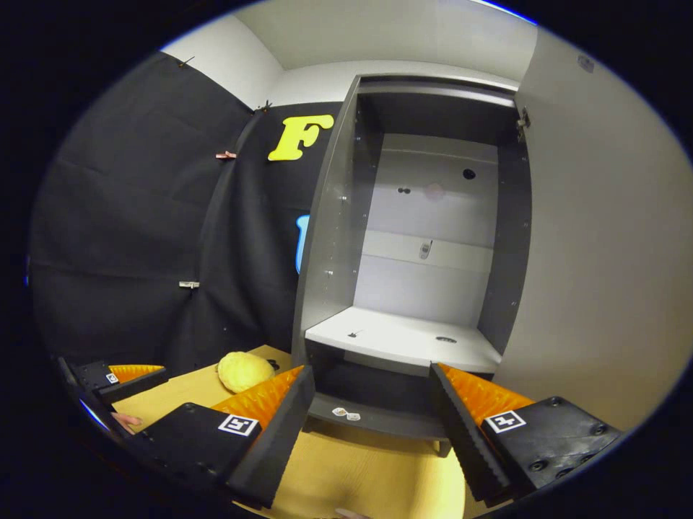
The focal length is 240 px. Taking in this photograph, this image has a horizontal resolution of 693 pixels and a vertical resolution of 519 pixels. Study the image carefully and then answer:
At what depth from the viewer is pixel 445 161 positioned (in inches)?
21.23

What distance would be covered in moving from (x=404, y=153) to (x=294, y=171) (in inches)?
17.04

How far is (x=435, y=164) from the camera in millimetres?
548

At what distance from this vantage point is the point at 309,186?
79.1cm

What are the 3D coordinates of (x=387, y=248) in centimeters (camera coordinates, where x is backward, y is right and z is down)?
(-57.6, 10.3, -3.2)

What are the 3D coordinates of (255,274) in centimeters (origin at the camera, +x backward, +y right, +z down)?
(-80.9, -34.1, 6.3)

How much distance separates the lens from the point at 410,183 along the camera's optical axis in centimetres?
56.7

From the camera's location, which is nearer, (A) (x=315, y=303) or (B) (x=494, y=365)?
(B) (x=494, y=365)

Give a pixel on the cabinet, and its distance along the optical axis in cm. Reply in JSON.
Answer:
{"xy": [411, 338], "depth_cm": 39.1}

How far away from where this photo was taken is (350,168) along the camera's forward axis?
0.425 metres

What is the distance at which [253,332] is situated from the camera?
79.8cm

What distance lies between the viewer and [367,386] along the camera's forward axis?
47.3 centimetres

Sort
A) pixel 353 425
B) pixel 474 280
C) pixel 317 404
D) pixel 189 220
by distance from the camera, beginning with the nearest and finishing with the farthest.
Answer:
pixel 353 425 → pixel 317 404 → pixel 474 280 → pixel 189 220

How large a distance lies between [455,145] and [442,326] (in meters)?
0.561

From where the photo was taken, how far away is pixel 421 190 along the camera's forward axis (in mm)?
557

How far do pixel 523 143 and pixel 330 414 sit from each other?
2.329 ft

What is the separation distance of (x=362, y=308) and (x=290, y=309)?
31.0 centimetres

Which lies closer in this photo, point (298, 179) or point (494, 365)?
point (494, 365)
